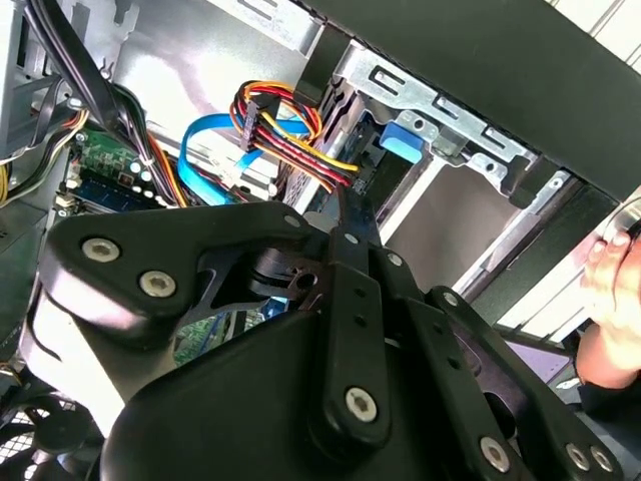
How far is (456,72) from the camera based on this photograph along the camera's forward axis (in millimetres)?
125

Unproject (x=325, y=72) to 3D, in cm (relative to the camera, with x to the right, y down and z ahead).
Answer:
(0.2, -5.3, 12.8)

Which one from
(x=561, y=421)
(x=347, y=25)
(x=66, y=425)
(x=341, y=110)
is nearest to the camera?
(x=561, y=421)

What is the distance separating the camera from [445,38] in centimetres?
12.0

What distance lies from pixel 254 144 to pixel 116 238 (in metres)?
0.094

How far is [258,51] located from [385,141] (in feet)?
0.575

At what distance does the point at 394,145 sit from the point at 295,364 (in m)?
0.099

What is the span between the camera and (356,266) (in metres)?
0.110

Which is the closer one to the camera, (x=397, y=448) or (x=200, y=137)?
(x=397, y=448)

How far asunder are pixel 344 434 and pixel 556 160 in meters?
0.129

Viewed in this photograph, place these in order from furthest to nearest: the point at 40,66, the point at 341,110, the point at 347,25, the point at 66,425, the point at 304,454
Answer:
the point at 66,425
the point at 40,66
the point at 341,110
the point at 347,25
the point at 304,454

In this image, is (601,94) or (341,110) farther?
(341,110)

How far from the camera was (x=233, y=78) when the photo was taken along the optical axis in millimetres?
288

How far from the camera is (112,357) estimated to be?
6.8cm

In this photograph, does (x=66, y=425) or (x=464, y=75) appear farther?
(x=66, y=425)

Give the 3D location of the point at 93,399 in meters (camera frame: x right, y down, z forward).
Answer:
(-0.040, 0.029, 0.069)

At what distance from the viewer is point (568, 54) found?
123 millimetres

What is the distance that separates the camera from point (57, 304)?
7.0cm

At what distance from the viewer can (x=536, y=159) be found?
0.147m

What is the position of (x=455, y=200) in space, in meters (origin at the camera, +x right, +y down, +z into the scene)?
(0.084, -0.023, 0.246)

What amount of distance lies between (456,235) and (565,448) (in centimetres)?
15.6

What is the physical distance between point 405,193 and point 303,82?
67 mm

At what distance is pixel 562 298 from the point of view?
407 millimetres
